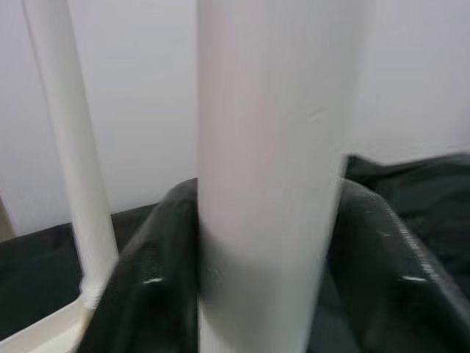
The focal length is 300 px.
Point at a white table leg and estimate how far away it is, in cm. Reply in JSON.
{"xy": [268, 184], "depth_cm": 6.1}
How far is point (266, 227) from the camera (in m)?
0.064
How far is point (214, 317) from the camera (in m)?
0.079
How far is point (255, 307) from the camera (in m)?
0.072
